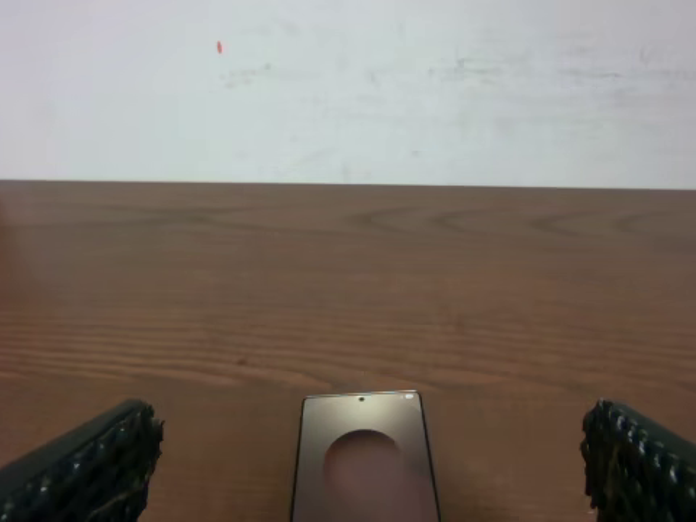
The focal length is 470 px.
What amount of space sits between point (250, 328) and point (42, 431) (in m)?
0.145

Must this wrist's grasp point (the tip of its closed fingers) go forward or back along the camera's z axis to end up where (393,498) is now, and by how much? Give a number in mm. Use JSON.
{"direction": "forward", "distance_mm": 156}

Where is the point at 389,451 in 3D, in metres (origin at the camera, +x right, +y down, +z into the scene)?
(0.025, 0.112, 0.275)

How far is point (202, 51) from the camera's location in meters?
0.546

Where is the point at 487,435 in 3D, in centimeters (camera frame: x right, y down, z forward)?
(8.5, 10.6, 28.2)

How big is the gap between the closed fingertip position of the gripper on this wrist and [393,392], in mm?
227

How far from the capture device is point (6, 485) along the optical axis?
64mm

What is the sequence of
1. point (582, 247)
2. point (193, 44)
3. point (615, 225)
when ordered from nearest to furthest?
point (582, 247) < point (615, 225) < point (193, 44)

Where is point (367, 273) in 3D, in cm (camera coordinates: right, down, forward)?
(1.9, 1.1, 43.4)

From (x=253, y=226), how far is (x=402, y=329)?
230 mm

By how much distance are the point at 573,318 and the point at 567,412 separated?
10.2 centimetres

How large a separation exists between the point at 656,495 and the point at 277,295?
35.8 centimetres

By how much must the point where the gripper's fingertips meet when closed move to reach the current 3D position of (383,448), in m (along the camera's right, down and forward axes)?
(0.017, 0.077, 0.183)

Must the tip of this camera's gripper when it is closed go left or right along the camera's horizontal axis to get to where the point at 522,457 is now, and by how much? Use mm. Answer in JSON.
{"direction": "right", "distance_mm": 97}

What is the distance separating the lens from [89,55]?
0.562 meters

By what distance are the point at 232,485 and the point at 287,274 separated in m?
0.208

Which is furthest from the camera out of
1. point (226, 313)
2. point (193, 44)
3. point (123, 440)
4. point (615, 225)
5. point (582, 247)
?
point (193, 44)

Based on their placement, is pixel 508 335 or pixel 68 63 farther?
pixel 68 63

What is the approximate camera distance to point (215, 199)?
0.582 metres

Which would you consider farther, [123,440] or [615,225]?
[615,225]

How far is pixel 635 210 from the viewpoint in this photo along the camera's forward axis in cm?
52.9

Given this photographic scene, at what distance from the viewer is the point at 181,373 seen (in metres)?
0.337

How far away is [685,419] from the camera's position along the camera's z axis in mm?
282

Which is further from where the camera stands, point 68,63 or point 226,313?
point 68,63

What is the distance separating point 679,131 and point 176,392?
0.607 meters

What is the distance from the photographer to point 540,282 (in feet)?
1.355

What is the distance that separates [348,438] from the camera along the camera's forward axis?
284 millimetres
